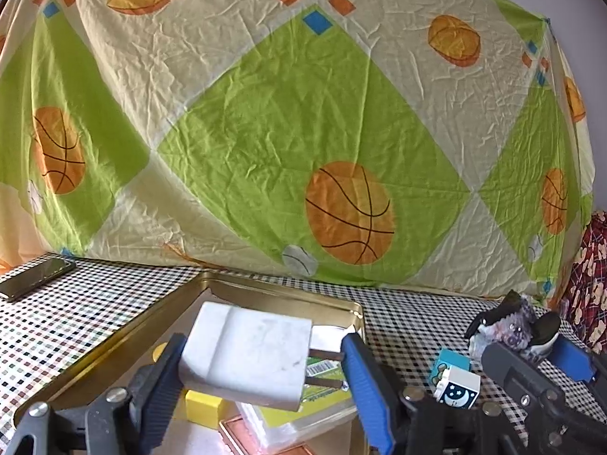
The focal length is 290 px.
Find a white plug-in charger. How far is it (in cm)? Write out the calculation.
Pixel: (248, 359)
Opposite edges: (184, 344), (306, 367)
Apparent span = √((306 − 184)² + (367 − 344)²) = 124 px
Real span ≈ 4.6 cm
Depth = focal length × real span ÷ apparent span = 290 × 4.6 ÷ 124 = 10.8 cm
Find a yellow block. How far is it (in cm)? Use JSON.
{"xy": [203, 406], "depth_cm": 17.3}
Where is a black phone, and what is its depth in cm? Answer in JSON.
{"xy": [33, 278], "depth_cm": 34.4}
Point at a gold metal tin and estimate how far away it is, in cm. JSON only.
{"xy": [105, 366], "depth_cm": 18.4}
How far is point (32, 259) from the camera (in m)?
0.44
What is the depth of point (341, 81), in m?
0.35
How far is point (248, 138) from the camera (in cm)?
38.5
